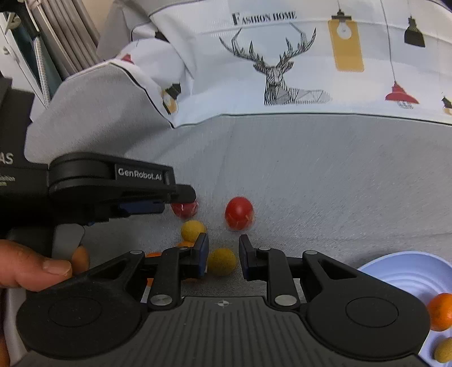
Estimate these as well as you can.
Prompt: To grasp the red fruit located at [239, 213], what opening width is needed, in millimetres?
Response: 28mm or so.

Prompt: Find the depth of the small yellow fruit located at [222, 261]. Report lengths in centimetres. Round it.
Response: 18cm from the camera.

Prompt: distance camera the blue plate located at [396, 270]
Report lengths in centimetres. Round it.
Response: Roughly 12cm.

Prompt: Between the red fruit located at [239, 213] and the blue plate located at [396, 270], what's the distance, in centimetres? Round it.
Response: Roughly 16cm.

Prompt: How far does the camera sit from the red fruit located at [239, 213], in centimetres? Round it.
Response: That's 20cm.

